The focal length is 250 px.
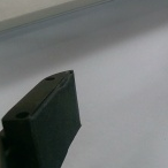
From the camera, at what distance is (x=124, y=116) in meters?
0.175

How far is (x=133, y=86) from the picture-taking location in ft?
0.613

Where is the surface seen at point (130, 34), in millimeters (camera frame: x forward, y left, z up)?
(212, -40, 43)

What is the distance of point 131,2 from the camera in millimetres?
229

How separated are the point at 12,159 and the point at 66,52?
5.13 inches

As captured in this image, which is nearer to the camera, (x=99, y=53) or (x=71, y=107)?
(x=71, y=107)

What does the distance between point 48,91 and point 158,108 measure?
0.109 m

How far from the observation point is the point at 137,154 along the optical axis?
162mm

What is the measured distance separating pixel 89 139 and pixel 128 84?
52 millimetres

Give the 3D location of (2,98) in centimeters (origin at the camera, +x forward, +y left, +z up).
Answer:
(18.2, 5.2, -1.0)

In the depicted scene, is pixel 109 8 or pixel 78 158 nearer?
pixel 78 158

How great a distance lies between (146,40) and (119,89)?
5.4cm

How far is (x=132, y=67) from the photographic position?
19.6 centimetres

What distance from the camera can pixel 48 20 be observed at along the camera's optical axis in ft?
0.710

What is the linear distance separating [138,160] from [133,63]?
0.077m

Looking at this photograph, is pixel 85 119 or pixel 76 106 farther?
pixel 85 119

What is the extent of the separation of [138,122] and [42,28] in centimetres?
10.8

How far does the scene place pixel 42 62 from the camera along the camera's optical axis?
19.7cm

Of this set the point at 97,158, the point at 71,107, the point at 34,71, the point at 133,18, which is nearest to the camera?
the point at 71,107

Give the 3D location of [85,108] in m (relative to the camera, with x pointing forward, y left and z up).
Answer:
(0.179, -0.002, -0.017)

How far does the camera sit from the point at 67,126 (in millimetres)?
100

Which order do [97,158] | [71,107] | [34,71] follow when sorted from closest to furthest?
[71,107], [97,158], [34,71]

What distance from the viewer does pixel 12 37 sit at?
0.208 m
